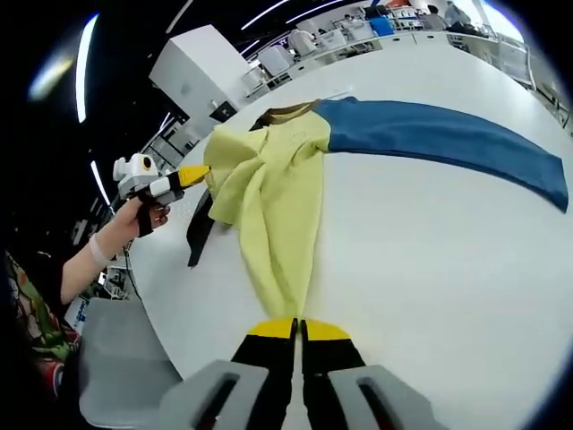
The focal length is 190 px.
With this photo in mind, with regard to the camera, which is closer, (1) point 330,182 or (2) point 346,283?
(2) point 346,283

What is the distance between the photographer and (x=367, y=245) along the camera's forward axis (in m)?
0.129

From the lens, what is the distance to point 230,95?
2079mm

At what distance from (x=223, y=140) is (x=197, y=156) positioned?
0.843m

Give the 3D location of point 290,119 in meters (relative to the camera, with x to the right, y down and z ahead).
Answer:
(-0.010, -0.232, 0.353)

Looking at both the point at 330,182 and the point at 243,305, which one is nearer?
the point at 243,305

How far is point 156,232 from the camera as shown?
56.9 cm

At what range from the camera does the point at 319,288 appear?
0.132 metres

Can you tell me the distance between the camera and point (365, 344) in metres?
0.092

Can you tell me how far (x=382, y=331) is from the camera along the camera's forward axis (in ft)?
0.301

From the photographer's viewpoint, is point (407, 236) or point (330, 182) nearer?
point (407, 236)

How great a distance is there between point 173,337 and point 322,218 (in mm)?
262

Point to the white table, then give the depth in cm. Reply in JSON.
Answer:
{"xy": [430, 269], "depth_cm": 9.4}

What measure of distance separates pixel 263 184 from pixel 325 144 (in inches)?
3.68

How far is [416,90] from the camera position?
0.196 metres

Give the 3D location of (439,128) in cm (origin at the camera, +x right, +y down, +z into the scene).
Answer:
(15.6, -10.9, 13.9)

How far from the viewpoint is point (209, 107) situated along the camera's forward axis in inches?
89.74
